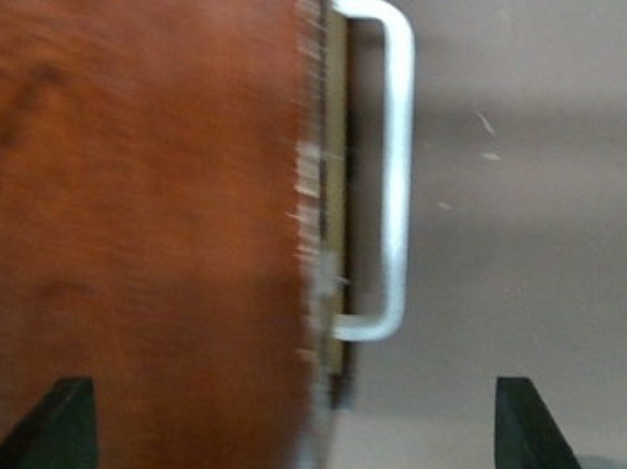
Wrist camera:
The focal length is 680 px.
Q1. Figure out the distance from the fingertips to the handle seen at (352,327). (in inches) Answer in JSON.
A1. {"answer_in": 7.6}

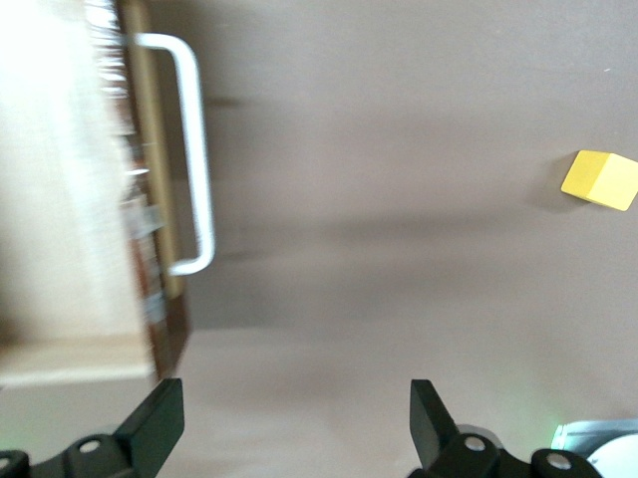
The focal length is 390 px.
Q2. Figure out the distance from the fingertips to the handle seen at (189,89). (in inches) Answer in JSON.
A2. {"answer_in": 8.5}

